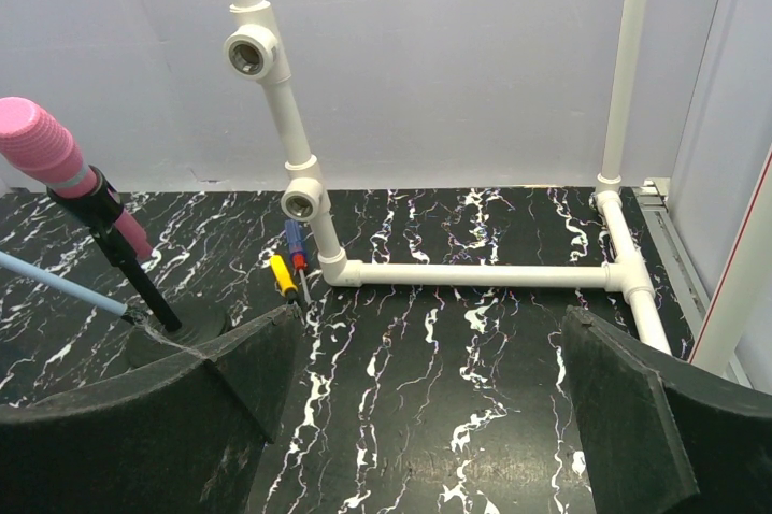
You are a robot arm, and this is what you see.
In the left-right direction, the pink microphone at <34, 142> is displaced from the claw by 29.6 cm left.
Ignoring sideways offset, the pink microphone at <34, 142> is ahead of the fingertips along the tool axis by 20.5 cm.
